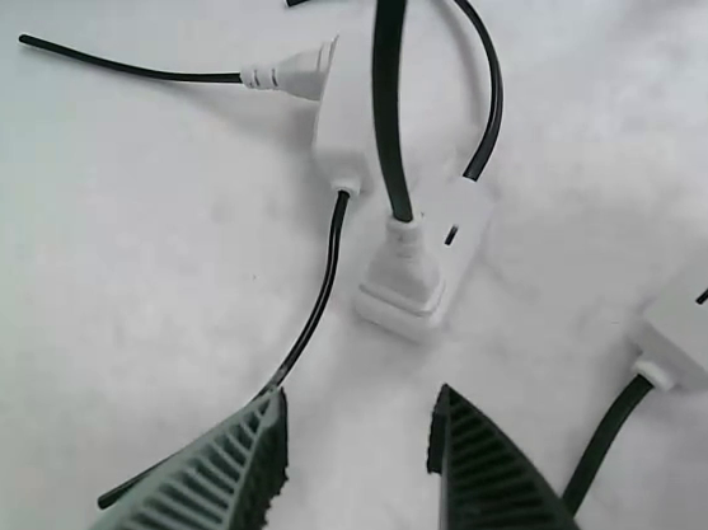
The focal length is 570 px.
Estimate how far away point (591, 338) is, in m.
0.184
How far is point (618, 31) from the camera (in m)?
0.218
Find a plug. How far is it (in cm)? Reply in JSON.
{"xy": [412, 282], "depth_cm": 16.9}
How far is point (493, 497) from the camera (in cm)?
9.5
